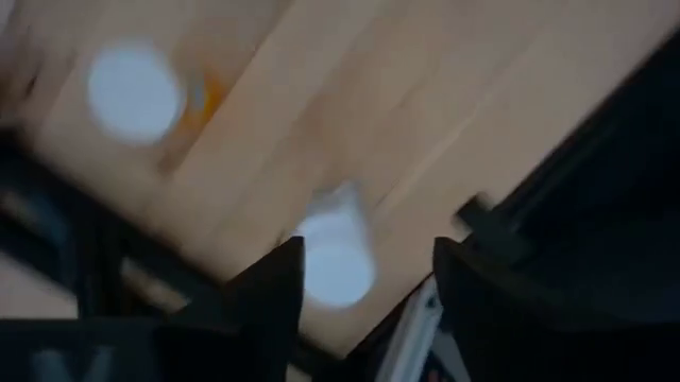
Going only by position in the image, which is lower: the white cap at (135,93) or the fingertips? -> the fingertips
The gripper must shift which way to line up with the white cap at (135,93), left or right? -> left
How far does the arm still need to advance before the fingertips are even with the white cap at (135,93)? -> 9.4 centimetres
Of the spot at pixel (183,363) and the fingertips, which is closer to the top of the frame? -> the fingertips
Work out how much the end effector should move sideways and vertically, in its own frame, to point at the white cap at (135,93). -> left: 12.2 centimetres, then up: 4.3 centimetres
